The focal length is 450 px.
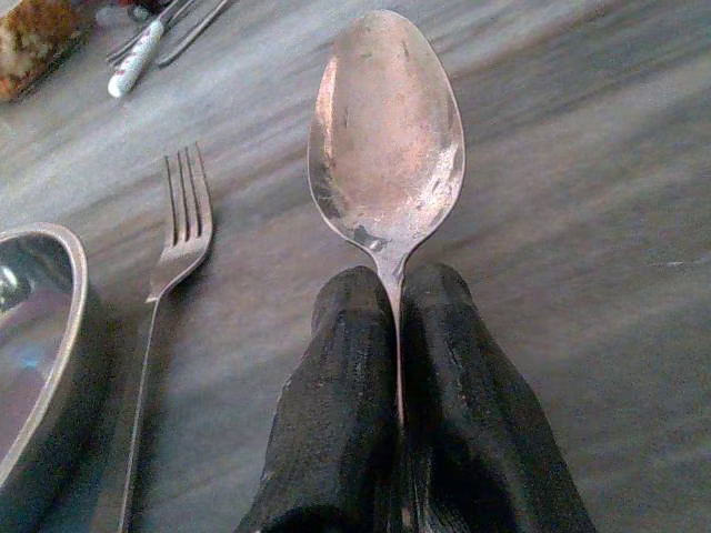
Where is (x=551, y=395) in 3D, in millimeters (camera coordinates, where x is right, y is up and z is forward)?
(37, -26, 84)

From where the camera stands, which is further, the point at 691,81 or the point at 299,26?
the point at 299,26

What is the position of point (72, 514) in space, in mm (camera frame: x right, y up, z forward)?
(-70, -63, 111)

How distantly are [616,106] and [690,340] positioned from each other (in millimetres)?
68

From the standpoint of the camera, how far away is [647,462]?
0.074m

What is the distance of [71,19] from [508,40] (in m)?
0.416

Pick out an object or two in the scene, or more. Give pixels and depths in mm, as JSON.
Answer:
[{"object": "spoon", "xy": [384, 139], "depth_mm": 112}]

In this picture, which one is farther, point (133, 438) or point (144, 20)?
point (144, 20)

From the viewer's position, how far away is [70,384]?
4.50 inches

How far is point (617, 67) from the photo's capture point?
12.6 centimetres

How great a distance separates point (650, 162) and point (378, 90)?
68 millimetres

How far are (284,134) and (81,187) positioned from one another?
12.5 cm

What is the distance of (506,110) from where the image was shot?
0.443ft

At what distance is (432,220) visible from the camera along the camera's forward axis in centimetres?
10.8

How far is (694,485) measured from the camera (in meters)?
0.070

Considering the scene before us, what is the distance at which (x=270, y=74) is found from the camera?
21.4 centimetres

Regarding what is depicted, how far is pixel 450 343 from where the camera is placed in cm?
7.1

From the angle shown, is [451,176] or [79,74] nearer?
[451,176]
